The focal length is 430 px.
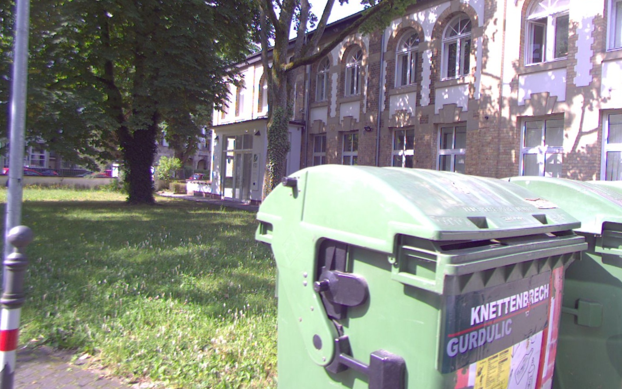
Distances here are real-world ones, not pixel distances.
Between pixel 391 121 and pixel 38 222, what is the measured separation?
38.5ft

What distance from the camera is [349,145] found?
18689 mm

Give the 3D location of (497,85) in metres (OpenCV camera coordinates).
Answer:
(5.72, -3.23, 12.90)

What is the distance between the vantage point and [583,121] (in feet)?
35.9

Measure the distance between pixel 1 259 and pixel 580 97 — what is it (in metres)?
12.9

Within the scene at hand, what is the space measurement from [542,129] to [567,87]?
4.95ft

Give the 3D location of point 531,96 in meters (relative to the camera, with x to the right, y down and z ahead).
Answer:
(6.37, -2.74, 12.14)

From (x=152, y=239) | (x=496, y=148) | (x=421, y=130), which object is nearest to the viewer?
(x=152, y=239)

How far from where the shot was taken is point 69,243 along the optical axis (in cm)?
808

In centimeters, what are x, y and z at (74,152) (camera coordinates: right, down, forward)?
(-727, -126, 1366)

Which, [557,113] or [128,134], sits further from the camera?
[128,134]

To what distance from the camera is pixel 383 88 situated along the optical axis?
16755mm

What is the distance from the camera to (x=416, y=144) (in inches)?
721

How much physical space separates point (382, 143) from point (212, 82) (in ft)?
22.0

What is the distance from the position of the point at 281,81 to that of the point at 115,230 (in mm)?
6122

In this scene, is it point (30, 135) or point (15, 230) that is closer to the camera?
point (15, 230)

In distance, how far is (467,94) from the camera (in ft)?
45.3

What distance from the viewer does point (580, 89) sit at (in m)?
11.0

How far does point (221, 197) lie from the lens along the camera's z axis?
79.4ft

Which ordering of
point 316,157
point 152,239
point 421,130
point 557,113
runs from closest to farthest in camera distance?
point 152,239 < point 557,113 < point 421,130 < point 316,157

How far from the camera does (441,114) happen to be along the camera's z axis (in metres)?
14.7

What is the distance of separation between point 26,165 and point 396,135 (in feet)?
39.6

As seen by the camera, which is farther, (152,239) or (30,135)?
(30,135)
